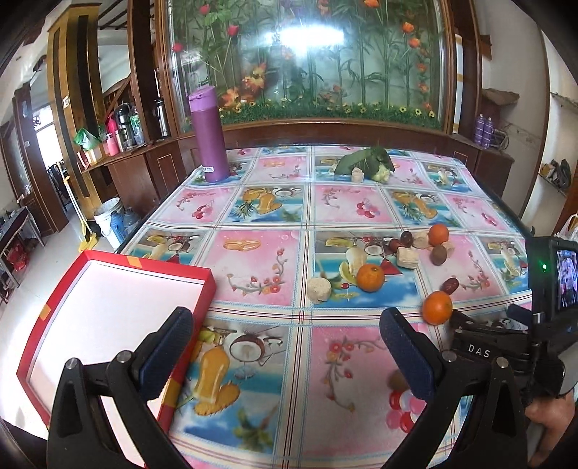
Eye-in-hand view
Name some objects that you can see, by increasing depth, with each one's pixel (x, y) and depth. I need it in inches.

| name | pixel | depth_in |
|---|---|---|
| orange fruit | [437, 308] | 6.8 |
| dark red date | [451, 284] | 8.0 |
| orange fruit | [370, 277] | 8.6 |
| beige tofu cube | [318, 290] | 8.6 |
| beige tofu cube | [407, 258] | 9.3 |
| orange fruit | [438, 233] | 10.1 |
| beige tofu cube | [420, 241] | 10.4 |
| dark red date | [394, 244] | 10.5 |
| purple thermos bottle | [207, 124] | 15.8 |
| green leafy vegetable | [370, 160] | 16.4 |
| silver thermos | [160, 112] | 45.7 |
| pink bottle | [111, 143] | 45.9 |
| white bucket | [102, 215] | 52.8 |

